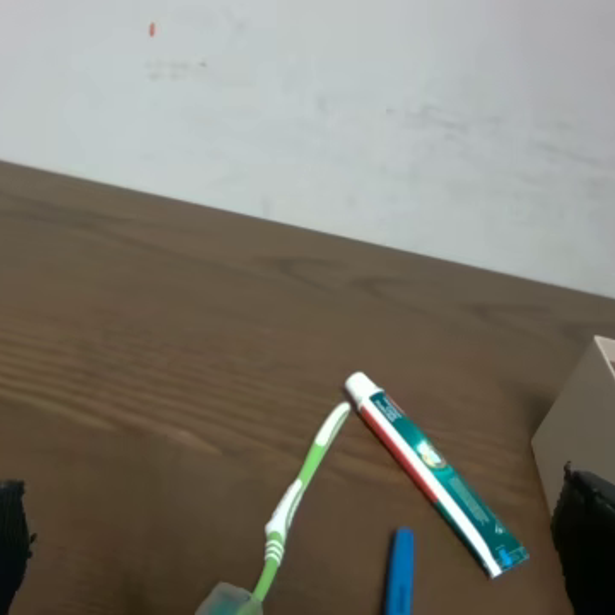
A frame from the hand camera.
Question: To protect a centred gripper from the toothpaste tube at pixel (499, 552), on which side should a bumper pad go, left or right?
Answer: right

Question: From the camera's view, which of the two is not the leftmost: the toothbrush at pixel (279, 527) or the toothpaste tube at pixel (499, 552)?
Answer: the toothpaste tube

